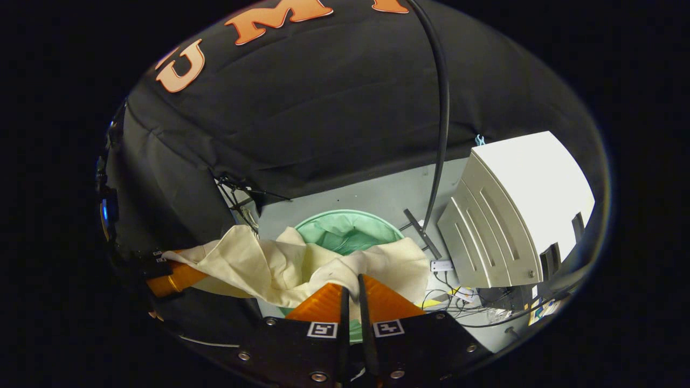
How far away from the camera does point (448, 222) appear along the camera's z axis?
668 mm

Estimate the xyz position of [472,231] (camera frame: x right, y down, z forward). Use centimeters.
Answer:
(43.7, 13.2, 46.7)

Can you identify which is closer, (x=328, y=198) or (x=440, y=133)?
(x=440, y=133)

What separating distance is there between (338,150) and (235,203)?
34.89 inches

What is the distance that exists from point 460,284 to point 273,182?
1.269 meters

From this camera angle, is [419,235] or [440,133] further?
[419,235]

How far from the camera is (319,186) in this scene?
108.0cm

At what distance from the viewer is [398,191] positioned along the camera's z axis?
1005mm

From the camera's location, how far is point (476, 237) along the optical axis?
0.444 m

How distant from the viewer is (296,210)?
1.158 meters

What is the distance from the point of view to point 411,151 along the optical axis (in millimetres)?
906

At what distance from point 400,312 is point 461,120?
3.416ft

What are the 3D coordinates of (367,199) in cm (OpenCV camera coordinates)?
(13.1, 0.8, 104.0)

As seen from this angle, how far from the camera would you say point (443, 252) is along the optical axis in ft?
2.521

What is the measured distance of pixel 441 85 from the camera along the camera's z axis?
0.206m

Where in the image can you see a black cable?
(441, 118)

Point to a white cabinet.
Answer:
(512, 215)

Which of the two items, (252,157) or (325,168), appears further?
(325,168)

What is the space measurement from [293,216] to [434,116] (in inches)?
43.70

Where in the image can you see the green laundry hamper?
(345,229)
